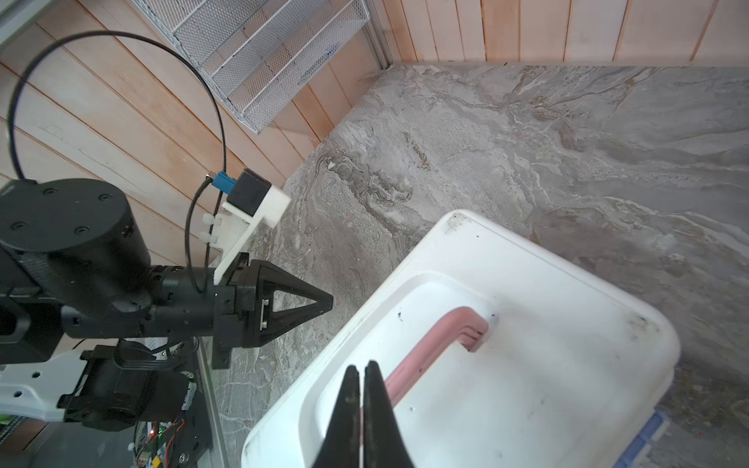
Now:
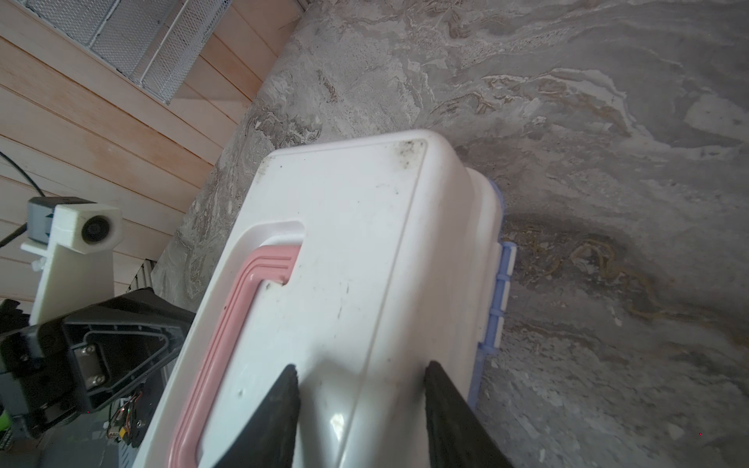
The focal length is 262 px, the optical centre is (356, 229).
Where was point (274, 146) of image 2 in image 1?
[354, 194]
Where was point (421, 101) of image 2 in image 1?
[533, 199]
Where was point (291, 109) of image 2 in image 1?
[373, 161]
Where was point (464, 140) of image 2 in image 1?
[589, 252]
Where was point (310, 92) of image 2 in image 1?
[396, 151]
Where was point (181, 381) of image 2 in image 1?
moved
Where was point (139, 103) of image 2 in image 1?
[223, 122]
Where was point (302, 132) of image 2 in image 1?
[388, 189]
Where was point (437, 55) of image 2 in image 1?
[548, 159]
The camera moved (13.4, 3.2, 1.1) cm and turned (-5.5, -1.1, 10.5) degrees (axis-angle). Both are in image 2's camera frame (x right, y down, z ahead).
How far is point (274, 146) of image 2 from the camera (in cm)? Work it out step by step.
Same point in image 1: (354, 194)
Lens distortion: small
Without the rotation = (354, 194) rotated by (5.5, 1.1, -10.5) degrees = (350, 169)
Disparity in x = 350 - 274 = 76 px
Pixels from centre = 350 - 356 = -6 px
Depth = (focal length * move right - pixels from centre * move ahead) / disparity = (262 * 13.4 - (-6) * 1.1) / 76 = (3510.8 - (-6.6)) / 76 = 3517.4 / 76 = 46.3 cm
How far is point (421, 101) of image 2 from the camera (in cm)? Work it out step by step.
Same point in image 1: (533, 199)
Lens distortion: small, but non-square pixels can throw off triangulation
Depth by eye ~ 29.3 cm
